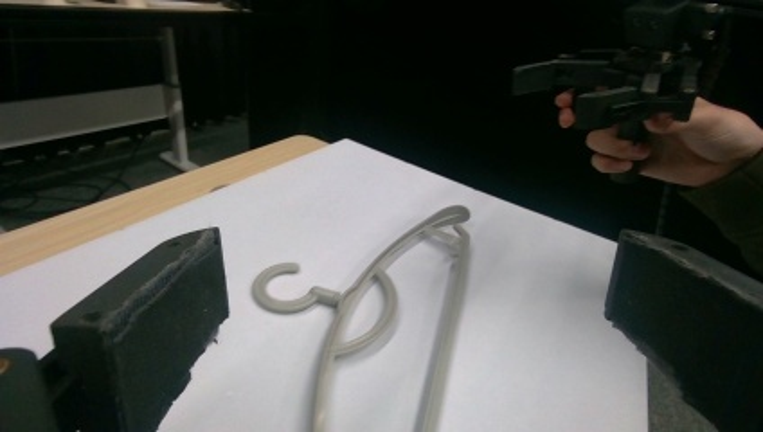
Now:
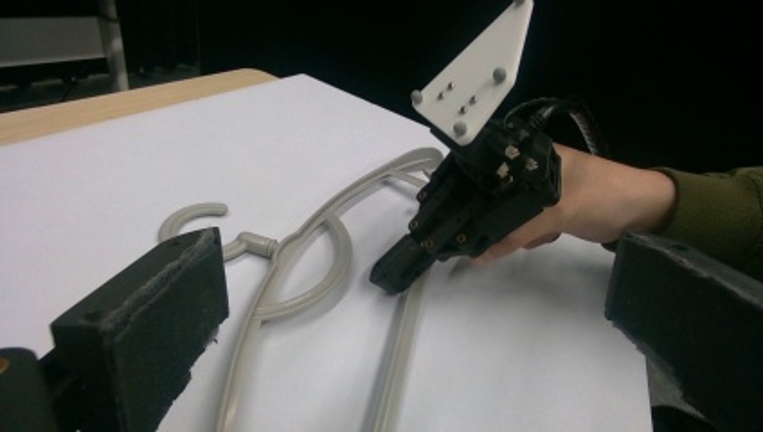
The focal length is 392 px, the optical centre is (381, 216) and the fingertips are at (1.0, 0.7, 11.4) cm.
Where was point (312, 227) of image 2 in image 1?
[366, 280]
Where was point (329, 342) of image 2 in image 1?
[385, 372]
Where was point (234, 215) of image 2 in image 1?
[305, 271]
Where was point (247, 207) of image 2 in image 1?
[314, 265]
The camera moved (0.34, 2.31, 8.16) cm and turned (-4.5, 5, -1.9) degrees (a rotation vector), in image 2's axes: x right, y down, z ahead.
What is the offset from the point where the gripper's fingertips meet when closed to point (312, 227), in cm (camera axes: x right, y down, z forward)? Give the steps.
In image 1: (366, 280)
Lens distortion: small
Without the rotation = (366, 280) rotated by (4.5, -5, 1.9) degrees = (330, 248)
Shift in y = 248 - 227 = 21 px
Pixels from centre = 248 - 216 = 32 px
Depth = (focal length · move down - pixels from centre · move ahead) / shift = (392 · 2.31 - 32 · 8.16) / 21 = (905.52 - 261.12) / 21 = 644.4 / 21 = 30.7 cm
Right of the camera = (x - centre x) · depth / focal length = (312 - 381) · 30.7 / 392 = -5.4 cm
Down from the camera = (y - centre y) · depth / focal length = (227 - 216) · 30.7 / 392 = 0.9 cm
From the fingertips = (right, down, depth) - fingertips = (-5.4, 0.9, 30.7) - (1.0, 0.7, 11.4) = (-6.4, 0.2, 19.3) cm
Between the fingers? no
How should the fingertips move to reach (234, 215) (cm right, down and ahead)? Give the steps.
In image 1: (305, 271)
Lens distortion: small
Without the rotation = (305, 271) rotated by (4.5, -5, 1.9) degrees = (268, 238)
Shift in x = 268 - 234 = 34 px
Pixels from centre = 268 - 381 = -113 px
Depth = (focal length · move right - pixels from centre · move ahead) / shift = (392 · 0.34 - (-113) · 8.16) / 34 = (133.28 - (-922.08)) / 34 = 1055.36 / 34 = 31.0 cm
Right of the camera = (x - centre x) · depth / focal length = (234 - 381) · 31.0 / 392 = -11.6 cm
Down from the camera = (y - centre y) · depth / focal length = (215 - 216) · 31.0 / 392 = -0.1 cm
From the fingertips = (right, down, depth) - fingertips = (-11.6, -0.1, 31.0) - (1.0, 0.7, 11.4) = (-12.6, -0.8, 19.6) cm
Between the fingers? no
